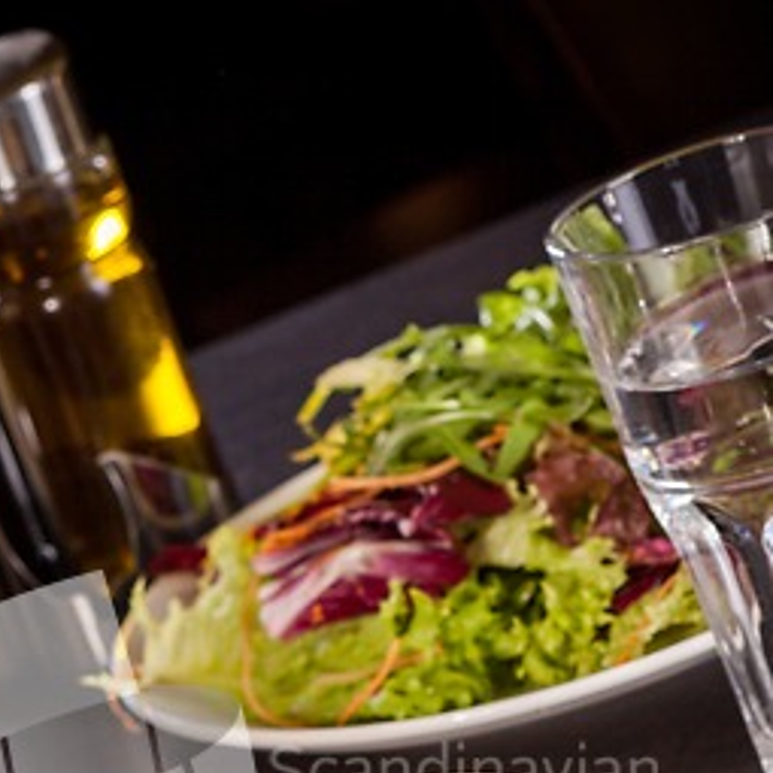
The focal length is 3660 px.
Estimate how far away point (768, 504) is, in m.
0.912
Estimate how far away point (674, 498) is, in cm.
92.7
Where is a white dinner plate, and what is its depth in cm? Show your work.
Location: (377, 738)
Opposite edges: (116, 677), (704, 659)
Apparent size = √((704 − 116)² + (677 − 659)²) = 588 px
Real size ≈ 17.4 cm
Depth = focal length × real size ÷ apparent size = 3660 × 17.4 ÷ 588 = 108.3 cm
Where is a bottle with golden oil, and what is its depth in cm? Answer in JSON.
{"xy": [65, 286], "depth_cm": 133.0}
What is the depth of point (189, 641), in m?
1.192
